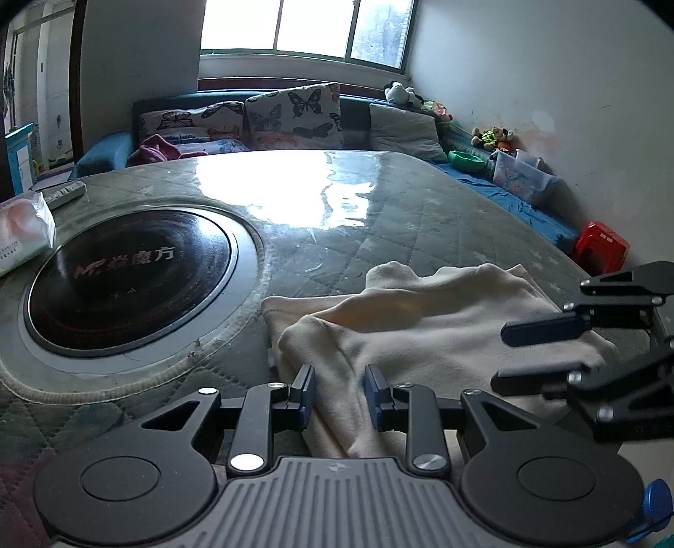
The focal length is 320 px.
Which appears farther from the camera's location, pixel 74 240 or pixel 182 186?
pixel 182 186

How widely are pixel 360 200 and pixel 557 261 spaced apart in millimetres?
325

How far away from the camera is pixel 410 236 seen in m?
0.37

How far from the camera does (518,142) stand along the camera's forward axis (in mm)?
1871

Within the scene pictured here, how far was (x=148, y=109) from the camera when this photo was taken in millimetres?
1324

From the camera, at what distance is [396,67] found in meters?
2.58

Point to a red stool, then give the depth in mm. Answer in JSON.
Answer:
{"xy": [603, 248], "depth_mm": 1288}

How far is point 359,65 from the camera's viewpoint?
2403 mm

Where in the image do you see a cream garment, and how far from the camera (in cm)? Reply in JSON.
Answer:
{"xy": [426, 333], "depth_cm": 21.1}

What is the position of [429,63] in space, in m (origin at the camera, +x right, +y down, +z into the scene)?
(0.877, -2.260, 2.326)

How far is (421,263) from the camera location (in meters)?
0.32

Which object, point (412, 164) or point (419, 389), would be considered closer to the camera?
point (419, 389)

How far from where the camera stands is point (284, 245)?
0.31 meters

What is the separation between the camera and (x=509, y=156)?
5.693ft

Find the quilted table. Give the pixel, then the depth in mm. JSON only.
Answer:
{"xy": [379, 202], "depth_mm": 433}

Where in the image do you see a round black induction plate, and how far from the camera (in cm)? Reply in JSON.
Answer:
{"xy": [127, 278], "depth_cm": 24.3}

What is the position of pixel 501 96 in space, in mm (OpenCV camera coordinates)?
(1275, -1570, 1845)

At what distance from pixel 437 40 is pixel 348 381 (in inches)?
129.47

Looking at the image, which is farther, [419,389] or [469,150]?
[469,150]

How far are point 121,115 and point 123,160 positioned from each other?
0.63 metres

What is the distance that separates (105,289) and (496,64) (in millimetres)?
2808
